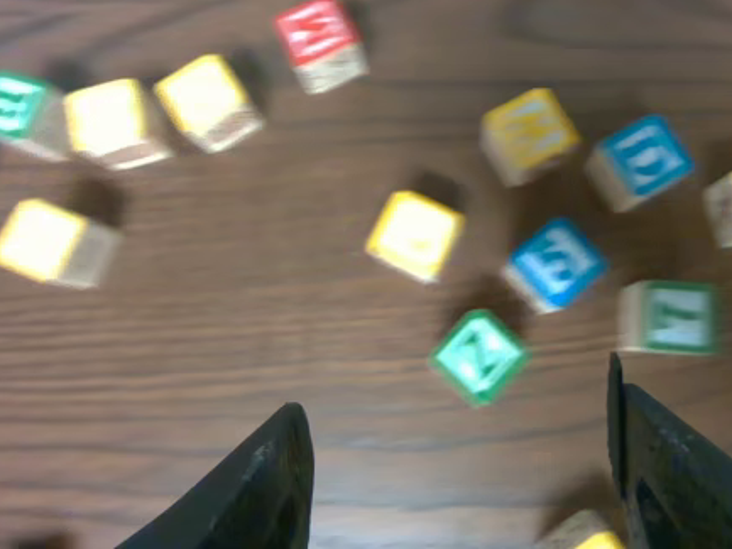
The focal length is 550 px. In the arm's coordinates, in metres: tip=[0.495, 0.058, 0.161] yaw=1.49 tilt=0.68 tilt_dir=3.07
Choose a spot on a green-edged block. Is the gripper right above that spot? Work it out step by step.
Green-edged block: pixel (479, 357)
Where the gripper would land: (449, 405)
Error right in the picture ≈ 0.012 m
Error up in the picture ≈ 0.021 m
Picture right, in the arm's axes = (cos(yaw), sin(yaw)) = (cos(1.49), sin(1.49)) = (0.081, 0.997)
Picture up, in the arm's axes = (-sin(yaw), cos(yaw)) = (-0.997, 0.081)
Move = error right × picture right + error up × picture up = 0.012 × (0.081, 0.997) + 0.021 × (-0.997, 0.081) = (-0.020, 0.014) m
New position = tip + move = (0.495, 0.058) + (-0.020, 0.014) = (0.475, 0.072) m
Distance to move = √((-0.020)² + 0.014²) = 0.024 m
Lined up (within 0.02 m)? 0.024 ≥ 0.02, so no
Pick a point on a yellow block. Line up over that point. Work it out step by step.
Yellow block: pixel (420, 227)
Where the gripper would land: (449, 405)
Error right in the picture ≈ -0.013 m
Error up in the picture ≈ 0.076 m
Picture right, in the arm's axes = (cos(yaw), sin(yaw)) = (cos(1.49), sin(1.49)) = (0.081, 0.997)
Picture up, in the arm's axes = (-sin(yaw), cos(yaw)) = (-0.997, 0.081)
Move = error right × picture right + error up × picture up = -0.013 × (0.081, 0.997) + 0.076 × (-0.997, 0.081) = (-0.077, -0.007) m
New position = tip + move = (0.495, 0.058) + (-0.077, -0.007) = (0.418, 0.051) m
Distance to move = √((-0.077)² + (-0.007)²) = 0.077 m
Lined up before the move (within 0.02 m)? 0.077 ≥ 0.02, so no
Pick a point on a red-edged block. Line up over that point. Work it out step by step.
Red-edged block: pixel (318, 32)
Where the gripper would land: (449, 405)
Error right in the picture ≈ -0.064 m
Error up in the picture ≈ 0.169 m
Picture right, in the arm's axes = (cos(yaw), sin(yaw)) = (cos(1.49), sin(1.49)) = (0.081, 0.997)
Picture up, in the arm's axes = (-sin(yaw), cos(yaw)) = (-0.997, 0.081)
Move = error right × picture right + error up × picture up = -0.064 × (0.081, 0.997) + 0.169 × (-0.997, 0.081) = (-0.174, -0.050) m
New position = tip + move = (0.495, 0.058) + (-0.174, -0.050) = (0.321, 0.008) m
Distance to move = √((-0.174)² + (-0.050)²) = 0.181 m
Lined up before the move (within 0.02 m)? 0.181 ≥ 0.02, so no
